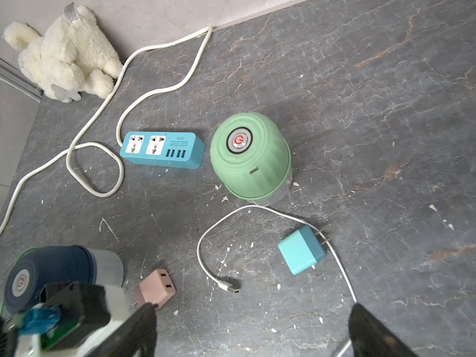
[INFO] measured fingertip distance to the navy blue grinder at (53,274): 12.7 inches.
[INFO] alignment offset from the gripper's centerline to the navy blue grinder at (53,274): Left 10.3 inches, down 4.9 inches.
